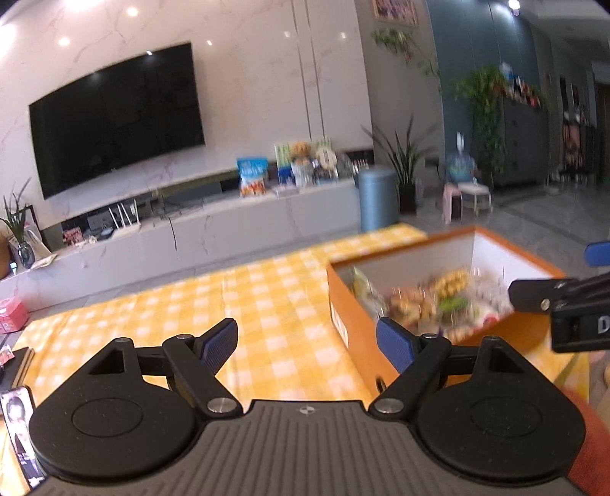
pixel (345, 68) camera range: 1.65 m
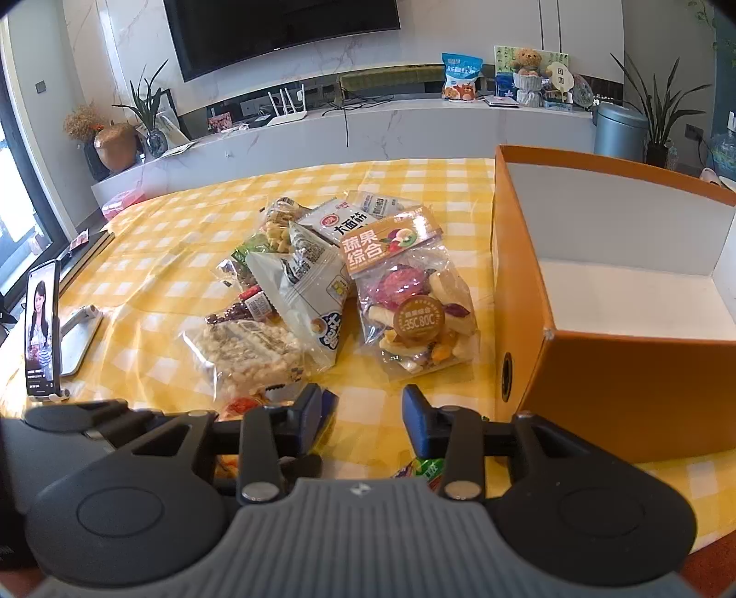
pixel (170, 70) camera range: 1.47 m
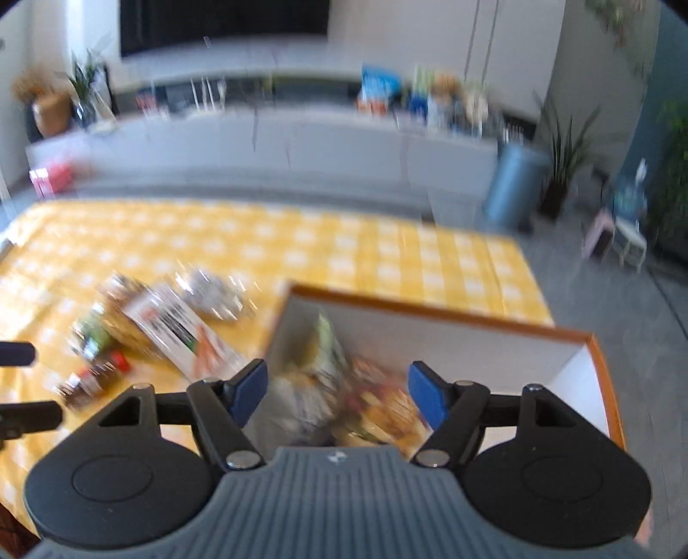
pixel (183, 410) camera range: 0.08 m
